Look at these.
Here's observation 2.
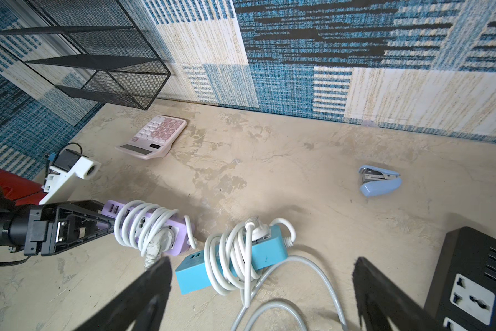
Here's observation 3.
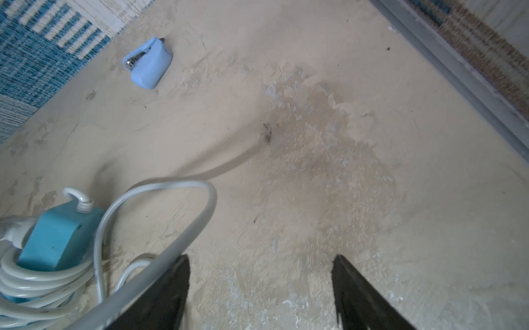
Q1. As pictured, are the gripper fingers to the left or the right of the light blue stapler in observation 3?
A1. Right.

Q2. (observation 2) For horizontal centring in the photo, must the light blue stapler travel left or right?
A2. Left.

